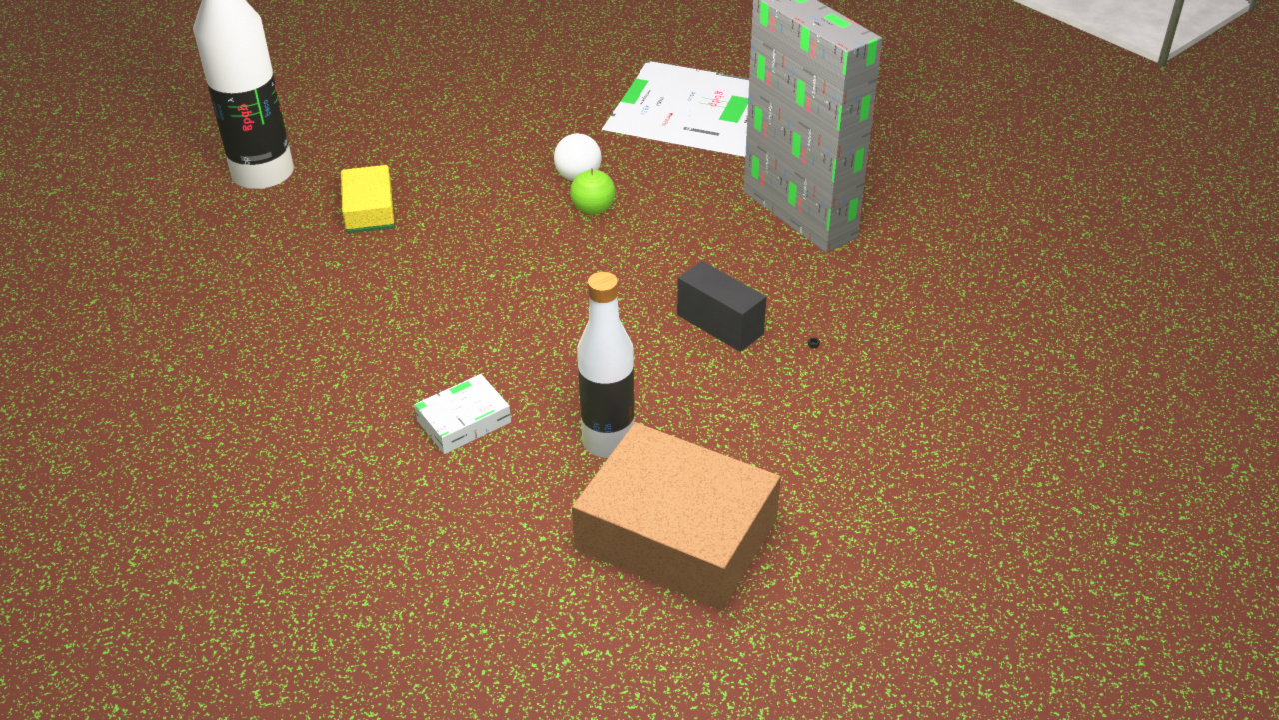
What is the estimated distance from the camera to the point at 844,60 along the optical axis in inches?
62.45

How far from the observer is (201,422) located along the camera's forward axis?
1557 millimetres

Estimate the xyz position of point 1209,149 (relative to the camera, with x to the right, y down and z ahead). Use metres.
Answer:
(0.825, -0.305, 1.947)

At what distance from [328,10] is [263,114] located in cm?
51.9

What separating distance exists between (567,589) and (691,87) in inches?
38.63

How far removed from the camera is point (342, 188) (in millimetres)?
1832

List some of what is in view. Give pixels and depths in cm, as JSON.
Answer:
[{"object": "box", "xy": [676, 514], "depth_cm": 135.7}]

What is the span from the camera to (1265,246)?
5.835ft

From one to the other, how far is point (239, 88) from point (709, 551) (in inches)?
37.04

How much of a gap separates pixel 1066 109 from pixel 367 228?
1054 millimetres

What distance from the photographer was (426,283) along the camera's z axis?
1739 mm

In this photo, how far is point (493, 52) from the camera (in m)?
2.171

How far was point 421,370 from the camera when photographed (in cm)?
161.8

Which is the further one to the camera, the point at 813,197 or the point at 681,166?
the point at 681,166

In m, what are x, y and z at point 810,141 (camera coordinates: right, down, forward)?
(0.217, -0.277, 1.705)

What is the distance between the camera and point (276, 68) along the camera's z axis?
7.026ft

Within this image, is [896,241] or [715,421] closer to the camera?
[715,421]
